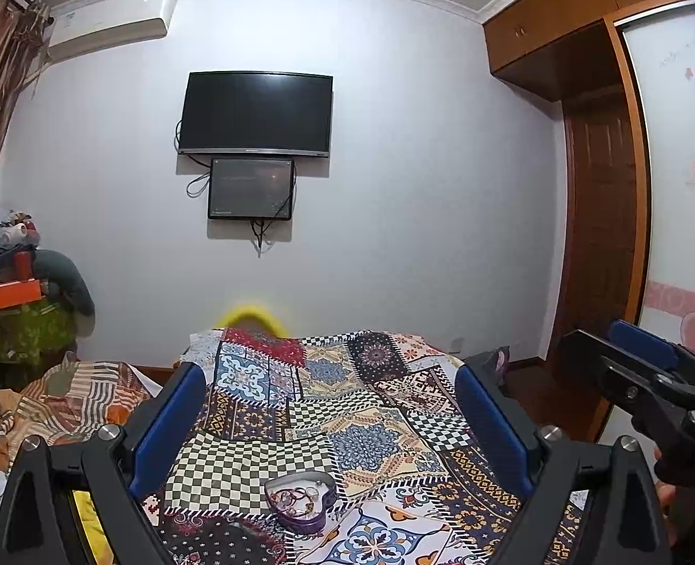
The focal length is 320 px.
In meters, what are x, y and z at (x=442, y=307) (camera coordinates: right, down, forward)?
(0.555, 0.144, 1.803)

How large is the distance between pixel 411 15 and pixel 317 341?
1929mm

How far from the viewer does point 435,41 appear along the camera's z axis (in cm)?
147.9

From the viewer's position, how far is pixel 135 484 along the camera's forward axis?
0.057 m

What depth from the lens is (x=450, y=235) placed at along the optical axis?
172.6cm

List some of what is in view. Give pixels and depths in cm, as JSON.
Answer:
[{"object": "patchwork bed", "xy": [382, 410], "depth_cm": 62.0}, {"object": "wall television", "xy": [255, 114], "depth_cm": 129.7}, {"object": "purple heart-shaped tin", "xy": [301, 500], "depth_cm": 35.5}]

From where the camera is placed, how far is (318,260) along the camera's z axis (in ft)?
5.162

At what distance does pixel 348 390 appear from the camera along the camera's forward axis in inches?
29.82

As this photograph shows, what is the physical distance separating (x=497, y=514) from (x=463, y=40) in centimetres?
228.6

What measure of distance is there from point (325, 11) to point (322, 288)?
1.574 metres

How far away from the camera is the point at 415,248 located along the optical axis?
1.688m

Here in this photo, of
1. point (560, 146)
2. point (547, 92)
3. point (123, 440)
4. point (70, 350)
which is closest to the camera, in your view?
point (123, 440)

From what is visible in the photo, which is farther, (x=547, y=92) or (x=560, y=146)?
(x=560, y=146)

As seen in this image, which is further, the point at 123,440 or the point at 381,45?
the point at 381,45

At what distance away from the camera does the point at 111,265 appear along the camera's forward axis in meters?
1.301

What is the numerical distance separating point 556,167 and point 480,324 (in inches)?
51.29

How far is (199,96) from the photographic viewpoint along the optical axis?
120.8 centimetres

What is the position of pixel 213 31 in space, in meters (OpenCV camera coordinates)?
(-0.693, -1.343, 1.191)
